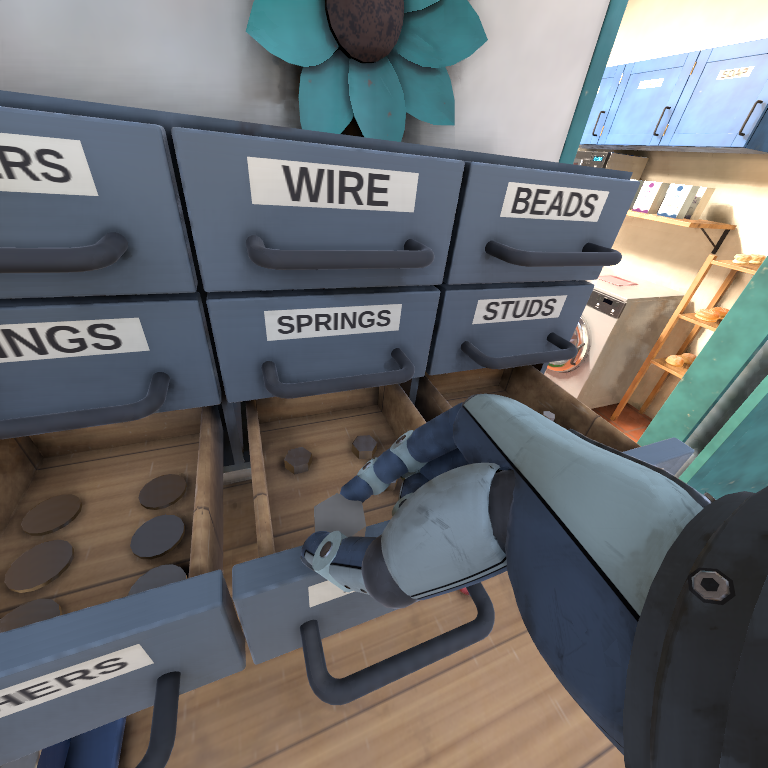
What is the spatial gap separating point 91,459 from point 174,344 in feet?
0.528

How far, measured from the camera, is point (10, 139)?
14.5cm

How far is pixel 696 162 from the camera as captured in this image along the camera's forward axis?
79.93 inches

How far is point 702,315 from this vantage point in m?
1.860

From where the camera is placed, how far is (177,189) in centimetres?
18.4

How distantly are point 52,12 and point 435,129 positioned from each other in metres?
0.344

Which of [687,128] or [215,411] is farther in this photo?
[687,128]

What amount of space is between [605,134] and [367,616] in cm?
301.1

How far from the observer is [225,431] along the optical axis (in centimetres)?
34.5

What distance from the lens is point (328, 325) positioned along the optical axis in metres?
0.246

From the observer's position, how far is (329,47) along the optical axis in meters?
0.313

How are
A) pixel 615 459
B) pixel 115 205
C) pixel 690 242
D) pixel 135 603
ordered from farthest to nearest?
pixel 690 242 → pixel 115 205 → pixel 135 603 → pixel 615 459

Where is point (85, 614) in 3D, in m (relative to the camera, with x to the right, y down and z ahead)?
(-0.123, 0.095, 0.140)

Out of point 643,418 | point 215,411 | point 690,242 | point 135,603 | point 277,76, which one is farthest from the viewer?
point 643,418

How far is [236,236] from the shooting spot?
0.639 feet

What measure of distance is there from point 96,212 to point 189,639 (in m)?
0.208

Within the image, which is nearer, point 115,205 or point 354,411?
point 115,205

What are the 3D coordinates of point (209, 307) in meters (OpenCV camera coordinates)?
(-0.109, -0.048, 0.211)

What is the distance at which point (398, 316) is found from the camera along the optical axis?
0.263 meters

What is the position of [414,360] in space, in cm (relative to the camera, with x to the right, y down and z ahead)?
(2.7, -2.0, 29.5)

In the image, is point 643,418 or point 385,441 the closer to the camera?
point 385,441

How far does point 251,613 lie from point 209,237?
0.645 feet

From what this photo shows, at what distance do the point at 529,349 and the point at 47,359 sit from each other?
371 millimetres
